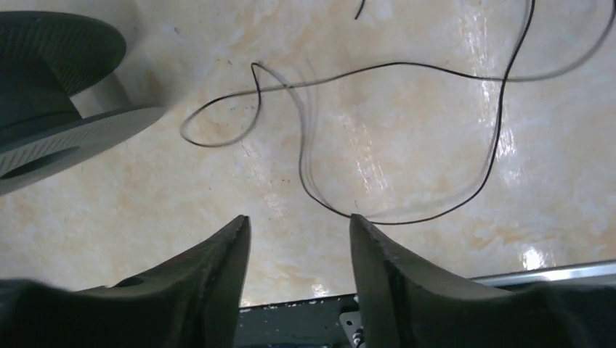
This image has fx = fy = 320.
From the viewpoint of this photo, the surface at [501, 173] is 24 cm away.
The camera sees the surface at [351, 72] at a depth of 25 cm.
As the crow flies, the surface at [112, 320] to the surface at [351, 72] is 24 cm.
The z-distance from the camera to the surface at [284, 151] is 29 cm.
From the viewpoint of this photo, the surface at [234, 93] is 28 cm away.
